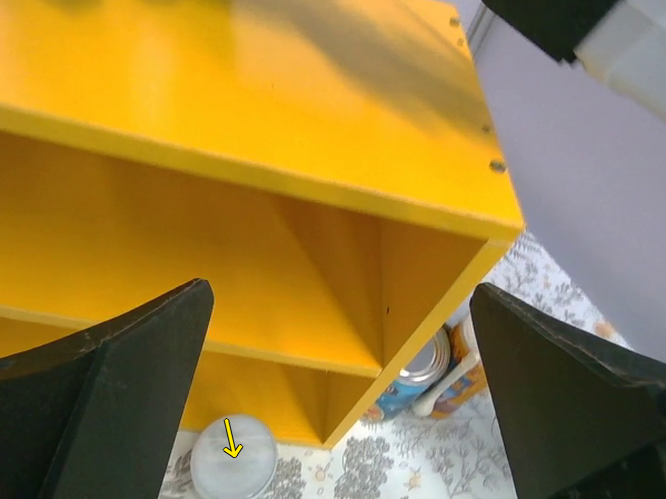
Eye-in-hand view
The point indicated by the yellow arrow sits 11 in from the gripper's fingertips.
